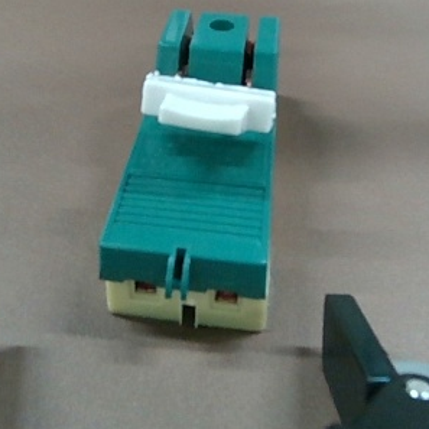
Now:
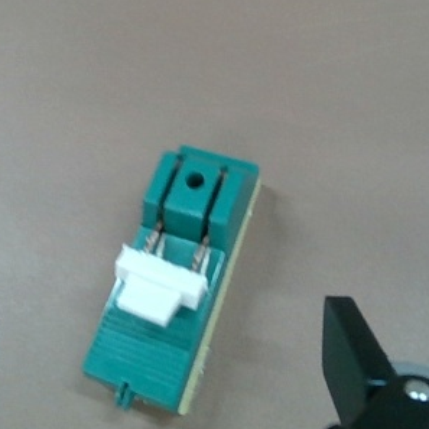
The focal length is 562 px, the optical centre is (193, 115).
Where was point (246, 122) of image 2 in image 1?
hidden
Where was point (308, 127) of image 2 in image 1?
[308, 51]
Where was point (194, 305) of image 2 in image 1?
[266, 127]
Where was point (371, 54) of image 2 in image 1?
[349, 2]
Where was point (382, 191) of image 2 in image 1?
[412, 89]
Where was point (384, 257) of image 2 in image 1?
out of view
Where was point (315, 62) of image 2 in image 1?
[294, 9]
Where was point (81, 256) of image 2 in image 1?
[54, 179]
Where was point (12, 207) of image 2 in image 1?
out of view
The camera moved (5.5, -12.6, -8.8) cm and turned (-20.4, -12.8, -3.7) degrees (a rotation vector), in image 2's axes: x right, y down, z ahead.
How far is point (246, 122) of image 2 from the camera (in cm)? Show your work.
Match in image 1: hidden, so can't triangulate
Estimated depth: about 32.7 cm
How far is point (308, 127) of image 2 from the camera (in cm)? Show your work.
Match in image 1: (308, 51)
Lens distortion: small
Corrected for the turn = (308, 51) rotated by (20.4, 12.8, 3.7) degrees = (484, -172)
Parallax in y = -172 - 127 = -299 px
Pixels from centre = -172 - 115 = -287 px
Depth = (focal length * move down - pixels from centre * move ahead) / parallax = (562 * (-12.6) - (-287) * (-8.8)) / (-299) = (-7081.2 - 2525.6) / (-299) = -9606.8 / (-299) = 32.1 cm
